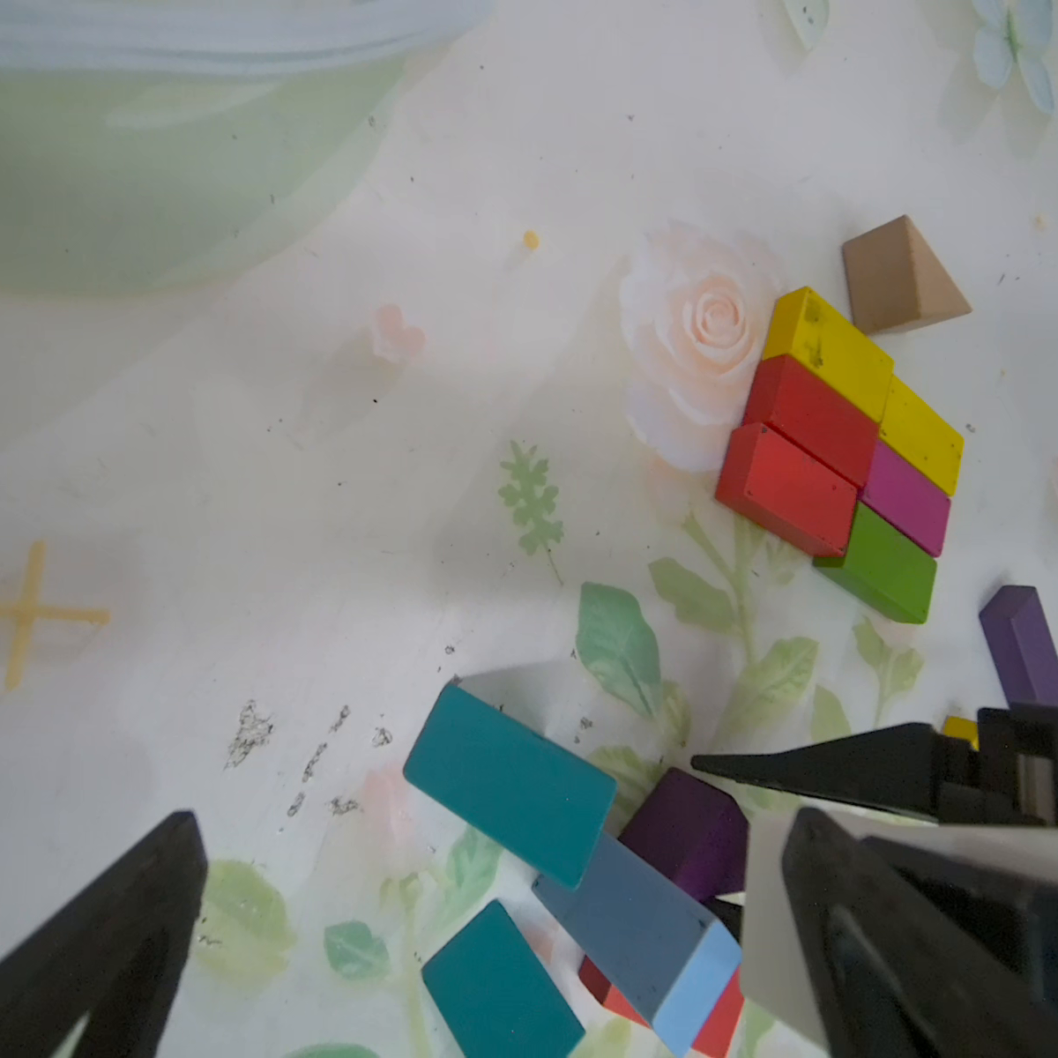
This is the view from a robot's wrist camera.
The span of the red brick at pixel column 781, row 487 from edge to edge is 3 centimetres.
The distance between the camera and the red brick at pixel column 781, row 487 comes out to 23 centimetres.
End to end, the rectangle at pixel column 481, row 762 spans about 6 centimetres.
